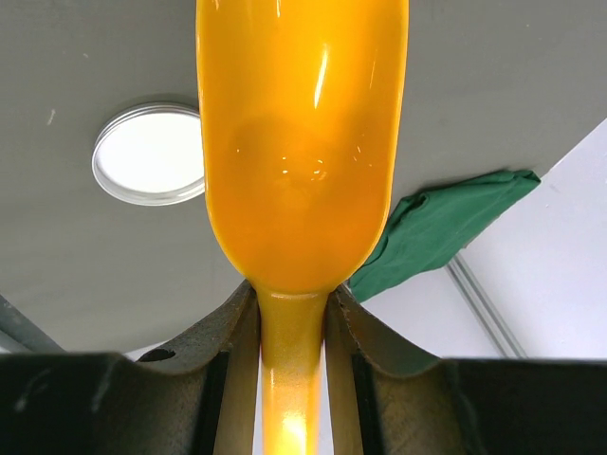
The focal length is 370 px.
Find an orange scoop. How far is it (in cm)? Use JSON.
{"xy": [302, 76], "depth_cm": 10.4}
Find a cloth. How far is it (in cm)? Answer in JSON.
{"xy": [431, 223], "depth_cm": 49.4}
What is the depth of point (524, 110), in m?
0.39
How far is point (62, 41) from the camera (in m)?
0.17
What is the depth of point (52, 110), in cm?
19.6
